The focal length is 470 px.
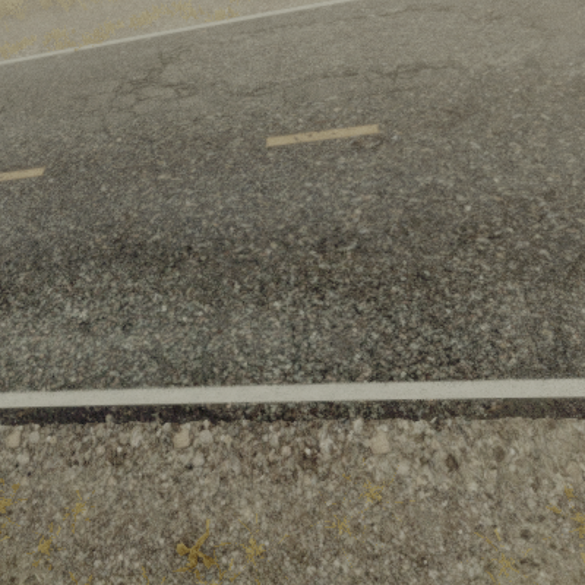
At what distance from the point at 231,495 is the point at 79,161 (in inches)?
212

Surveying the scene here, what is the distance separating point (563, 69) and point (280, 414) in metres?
5.87

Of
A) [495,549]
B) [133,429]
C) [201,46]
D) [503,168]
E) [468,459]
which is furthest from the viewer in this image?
[201,46]

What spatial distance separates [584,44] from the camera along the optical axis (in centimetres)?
687

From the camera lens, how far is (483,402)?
4533 millimetres

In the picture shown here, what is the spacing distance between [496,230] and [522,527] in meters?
2.97

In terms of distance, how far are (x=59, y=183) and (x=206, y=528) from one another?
5331mm

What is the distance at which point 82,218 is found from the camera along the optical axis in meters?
6.27

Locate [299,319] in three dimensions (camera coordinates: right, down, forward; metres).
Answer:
(0.05, 0.30, 5.12)

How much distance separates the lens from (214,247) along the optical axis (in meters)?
5.74

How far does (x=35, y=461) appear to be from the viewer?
4759 millimetres

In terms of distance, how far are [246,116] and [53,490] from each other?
5.54m

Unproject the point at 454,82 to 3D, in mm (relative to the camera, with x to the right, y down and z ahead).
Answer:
(2177, -2875, 6784)

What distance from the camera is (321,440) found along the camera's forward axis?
4577 millimetres

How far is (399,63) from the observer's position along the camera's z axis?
7.19 meters

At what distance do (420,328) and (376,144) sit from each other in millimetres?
2702

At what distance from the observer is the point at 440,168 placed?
5958 millimetres

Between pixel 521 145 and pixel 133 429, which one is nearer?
pixel 133 429

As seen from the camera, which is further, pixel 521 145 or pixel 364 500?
pixel 521 145

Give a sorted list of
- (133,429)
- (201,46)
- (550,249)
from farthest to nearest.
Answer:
(201,46)
(550,249)
(133,429)

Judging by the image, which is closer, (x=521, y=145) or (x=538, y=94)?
(x=521, y=145)

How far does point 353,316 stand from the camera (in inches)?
200

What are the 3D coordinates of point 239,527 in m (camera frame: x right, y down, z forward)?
(-0.51, 2.18, 4.25)
